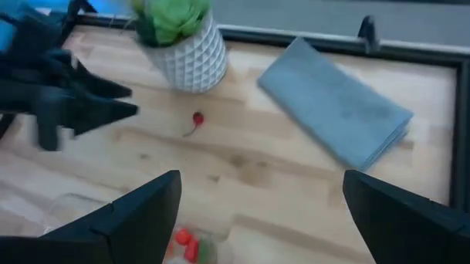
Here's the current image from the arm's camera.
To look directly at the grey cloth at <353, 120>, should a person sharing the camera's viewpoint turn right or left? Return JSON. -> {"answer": "right"}
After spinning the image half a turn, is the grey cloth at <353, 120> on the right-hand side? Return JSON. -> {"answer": "no"}
